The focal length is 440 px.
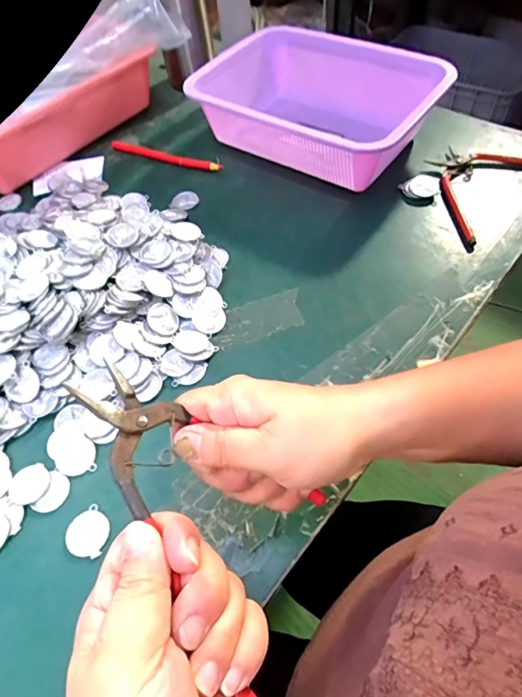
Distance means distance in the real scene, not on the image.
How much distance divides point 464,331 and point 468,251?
9.0cm

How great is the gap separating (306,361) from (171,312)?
12.9 centimetres

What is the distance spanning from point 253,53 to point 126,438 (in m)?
0.525

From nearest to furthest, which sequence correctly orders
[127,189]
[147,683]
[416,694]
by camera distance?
[147,683] < [416,694] < [127,189]

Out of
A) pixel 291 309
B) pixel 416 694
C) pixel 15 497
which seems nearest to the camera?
pixel 416 694

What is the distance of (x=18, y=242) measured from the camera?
42.6 cm

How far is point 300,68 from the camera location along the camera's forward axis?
0.562 metres

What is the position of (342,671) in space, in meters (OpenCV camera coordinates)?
(0.051, 0.201, 0.277)

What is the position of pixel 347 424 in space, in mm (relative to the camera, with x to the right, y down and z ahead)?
(43, 38, 219)

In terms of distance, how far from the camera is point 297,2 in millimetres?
1721

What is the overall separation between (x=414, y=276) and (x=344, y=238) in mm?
83

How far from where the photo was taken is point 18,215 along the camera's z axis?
0.505 meters

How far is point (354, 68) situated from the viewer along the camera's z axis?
0.536 meters

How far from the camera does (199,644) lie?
17.3cm

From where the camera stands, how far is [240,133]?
50.0cm

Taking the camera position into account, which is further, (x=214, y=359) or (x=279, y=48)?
(x=279, y=48)

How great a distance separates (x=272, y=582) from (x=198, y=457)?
12.1cm

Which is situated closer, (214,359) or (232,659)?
(232,659)

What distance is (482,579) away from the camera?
0.628 ft

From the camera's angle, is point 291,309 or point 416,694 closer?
point 416,694

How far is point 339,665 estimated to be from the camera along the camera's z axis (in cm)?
28.6

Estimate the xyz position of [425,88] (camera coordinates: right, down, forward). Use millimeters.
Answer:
(184, -290, 495)

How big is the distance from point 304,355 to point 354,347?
4.3 centimetres
